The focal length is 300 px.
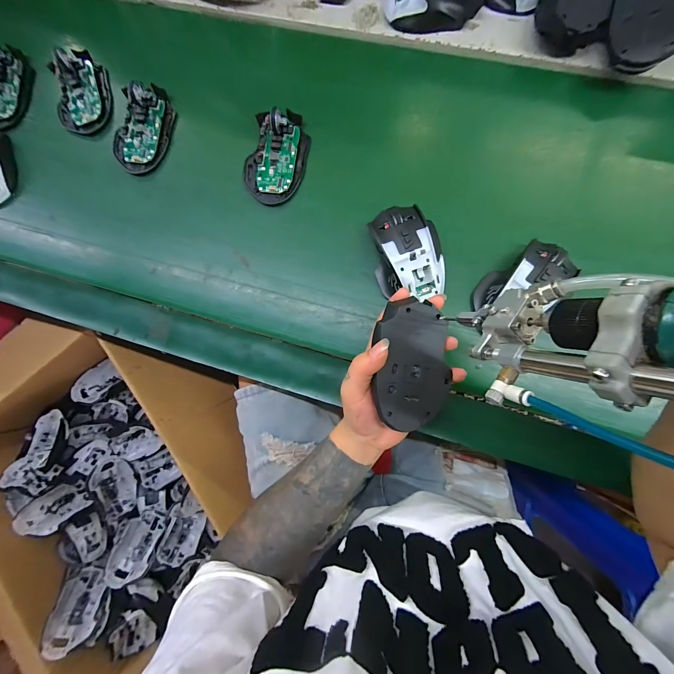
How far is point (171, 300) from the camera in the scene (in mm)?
379

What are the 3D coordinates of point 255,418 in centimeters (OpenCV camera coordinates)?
(-11.3, 11.3, 42.1)

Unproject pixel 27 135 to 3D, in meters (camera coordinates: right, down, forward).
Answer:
(-0.422, -0.275, 0.414)

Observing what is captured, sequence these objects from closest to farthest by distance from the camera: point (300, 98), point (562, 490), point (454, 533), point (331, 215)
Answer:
point (454, 533) → point (331, 215) → point (300, 98) → point (562, 490)

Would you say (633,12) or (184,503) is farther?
(184,503)

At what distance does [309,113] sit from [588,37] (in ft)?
1.225

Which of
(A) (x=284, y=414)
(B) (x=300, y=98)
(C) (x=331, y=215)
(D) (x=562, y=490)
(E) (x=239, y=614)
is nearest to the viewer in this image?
(E) (x=239, y=614)

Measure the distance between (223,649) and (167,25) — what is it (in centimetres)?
77.5

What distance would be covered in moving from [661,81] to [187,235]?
22.94 inches

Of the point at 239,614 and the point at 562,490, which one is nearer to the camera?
the point at 239,614

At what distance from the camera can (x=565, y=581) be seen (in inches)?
9.57

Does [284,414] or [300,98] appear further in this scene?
[300,98]

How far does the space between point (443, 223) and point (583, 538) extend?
81.8 centimetres

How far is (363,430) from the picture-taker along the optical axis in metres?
0.280

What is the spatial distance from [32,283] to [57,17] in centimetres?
52.8

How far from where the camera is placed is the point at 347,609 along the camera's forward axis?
9.09 inches

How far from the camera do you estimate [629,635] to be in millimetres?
200

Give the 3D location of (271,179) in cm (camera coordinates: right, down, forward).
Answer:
(-8.0, -19.2, 37.1)

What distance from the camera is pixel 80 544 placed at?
1.831 ft

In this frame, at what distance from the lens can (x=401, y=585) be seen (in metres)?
0.260

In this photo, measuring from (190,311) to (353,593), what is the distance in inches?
13.17

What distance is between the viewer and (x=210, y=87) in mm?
533

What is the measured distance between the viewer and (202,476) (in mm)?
498
